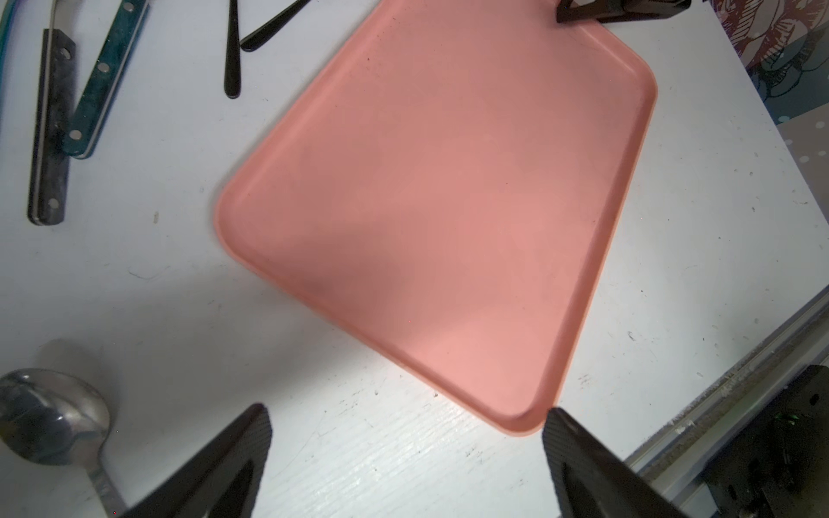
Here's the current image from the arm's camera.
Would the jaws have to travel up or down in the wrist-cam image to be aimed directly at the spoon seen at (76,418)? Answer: down
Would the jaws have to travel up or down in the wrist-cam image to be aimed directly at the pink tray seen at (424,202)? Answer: up
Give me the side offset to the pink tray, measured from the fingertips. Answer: 1.1 cm right
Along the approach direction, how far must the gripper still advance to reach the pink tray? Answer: 15.8 cm
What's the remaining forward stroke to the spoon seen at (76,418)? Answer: 3.6 cm
